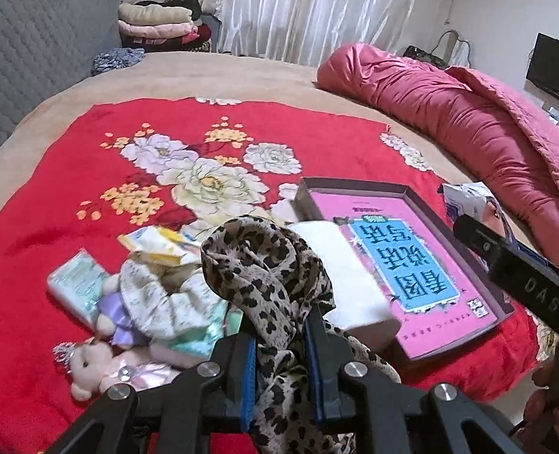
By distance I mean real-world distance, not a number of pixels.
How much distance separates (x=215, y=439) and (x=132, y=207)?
0.977 ft

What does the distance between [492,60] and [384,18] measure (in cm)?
123.6

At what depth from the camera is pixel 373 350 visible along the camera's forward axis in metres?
0.24

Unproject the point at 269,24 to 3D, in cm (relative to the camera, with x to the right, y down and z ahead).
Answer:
(-10.6, -195.8, 235.5)

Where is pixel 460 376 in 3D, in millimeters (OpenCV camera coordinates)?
(191, 157, 238)

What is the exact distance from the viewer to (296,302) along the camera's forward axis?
0.11m

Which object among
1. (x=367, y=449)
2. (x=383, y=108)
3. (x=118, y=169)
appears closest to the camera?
(x=367, y=449)

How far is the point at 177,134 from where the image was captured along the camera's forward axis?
56.0 cm

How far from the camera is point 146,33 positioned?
4.672 ft

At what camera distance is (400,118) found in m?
1.04

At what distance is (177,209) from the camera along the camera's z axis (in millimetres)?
377

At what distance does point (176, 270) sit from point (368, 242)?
0.26m

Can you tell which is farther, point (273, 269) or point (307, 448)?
point (273, 269)

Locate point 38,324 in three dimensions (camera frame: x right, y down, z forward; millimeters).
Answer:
(-230, 90, 198)

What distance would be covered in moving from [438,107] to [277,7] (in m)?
2.24

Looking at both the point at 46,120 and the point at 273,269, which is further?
the point at 46,120

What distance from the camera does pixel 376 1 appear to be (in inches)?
91.20

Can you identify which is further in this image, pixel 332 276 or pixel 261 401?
pixel 332 276

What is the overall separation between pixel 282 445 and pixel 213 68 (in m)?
1.41

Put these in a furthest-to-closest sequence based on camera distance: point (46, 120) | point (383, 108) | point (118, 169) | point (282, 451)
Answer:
point (383, 108), point (46, 120), point (118, 169), point (282, 451)

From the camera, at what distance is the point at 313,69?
1650 millimetres

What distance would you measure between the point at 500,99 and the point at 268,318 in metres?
0.98

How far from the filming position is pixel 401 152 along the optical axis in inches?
28.35
